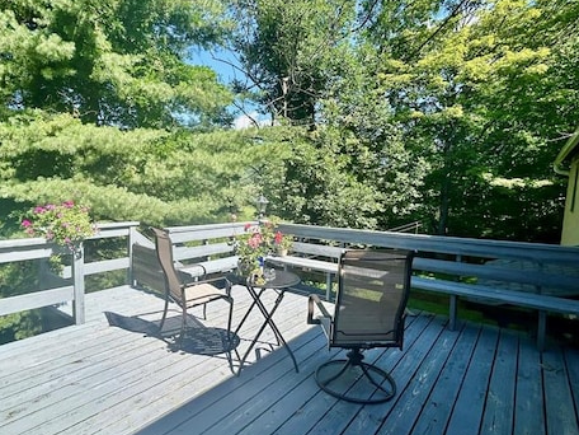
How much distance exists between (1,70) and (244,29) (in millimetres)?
6445

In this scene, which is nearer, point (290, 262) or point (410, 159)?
point (290, 262)

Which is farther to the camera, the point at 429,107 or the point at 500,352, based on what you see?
the point at 429,107

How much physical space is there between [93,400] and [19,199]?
4632mm

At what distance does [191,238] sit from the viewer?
4672 mm

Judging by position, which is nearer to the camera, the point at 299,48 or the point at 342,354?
the point at 342,354

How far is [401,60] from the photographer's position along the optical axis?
11.7m

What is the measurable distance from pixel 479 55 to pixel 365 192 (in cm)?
520

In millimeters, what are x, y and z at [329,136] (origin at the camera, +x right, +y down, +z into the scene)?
(937, -2014, 9393)

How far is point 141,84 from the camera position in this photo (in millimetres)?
6909

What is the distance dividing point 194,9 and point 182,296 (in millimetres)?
7347

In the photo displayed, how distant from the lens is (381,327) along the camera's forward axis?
2.52 meters

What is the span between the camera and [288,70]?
33.2 feet

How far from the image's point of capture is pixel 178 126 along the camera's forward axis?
328 inches

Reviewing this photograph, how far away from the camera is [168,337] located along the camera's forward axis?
3.23m

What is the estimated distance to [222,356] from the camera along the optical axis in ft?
9.59

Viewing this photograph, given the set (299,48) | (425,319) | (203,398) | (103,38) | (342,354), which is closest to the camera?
(203,398)

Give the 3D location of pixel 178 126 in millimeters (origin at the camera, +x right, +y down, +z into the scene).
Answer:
(-2653, -2129, 8321)

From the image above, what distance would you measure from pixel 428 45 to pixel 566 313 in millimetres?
10161

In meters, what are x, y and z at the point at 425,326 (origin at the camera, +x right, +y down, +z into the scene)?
(1.40, 1.15, 3.98)

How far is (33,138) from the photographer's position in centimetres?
552

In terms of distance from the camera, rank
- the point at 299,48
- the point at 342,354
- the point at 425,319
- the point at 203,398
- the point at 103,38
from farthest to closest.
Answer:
the point at 299,48, the point at 103,38, the point at 425,319, the point at 342,354, the point at 203,398

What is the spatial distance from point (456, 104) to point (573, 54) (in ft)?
8.44
